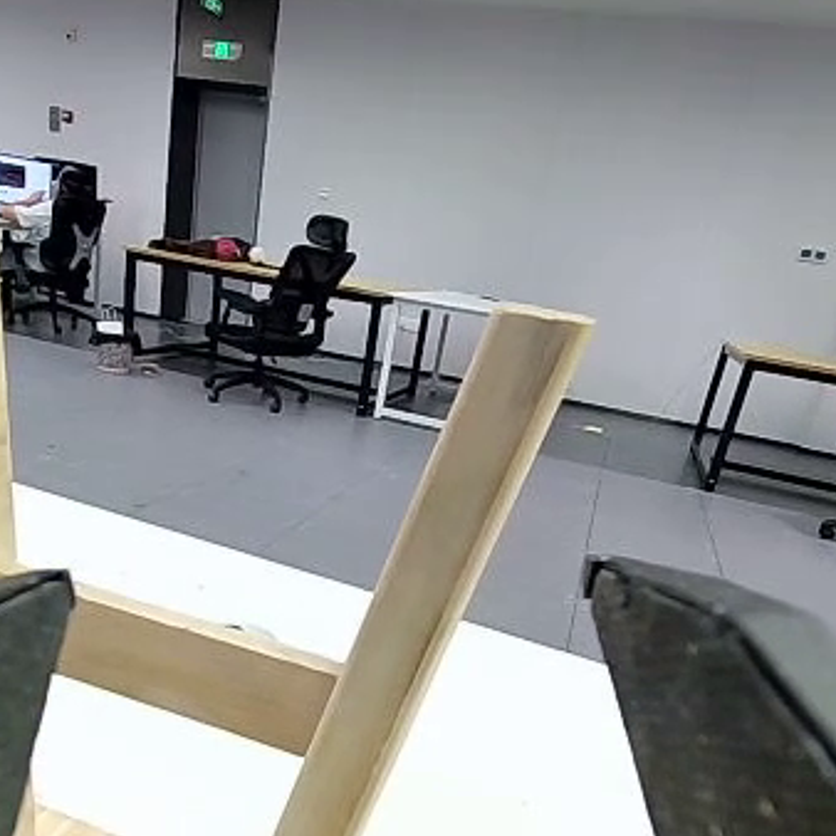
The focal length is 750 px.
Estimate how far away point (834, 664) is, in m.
0.065
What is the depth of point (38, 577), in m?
0.091
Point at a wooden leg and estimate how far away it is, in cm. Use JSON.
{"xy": [520, 377], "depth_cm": 14.2}
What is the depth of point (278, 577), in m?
0.510
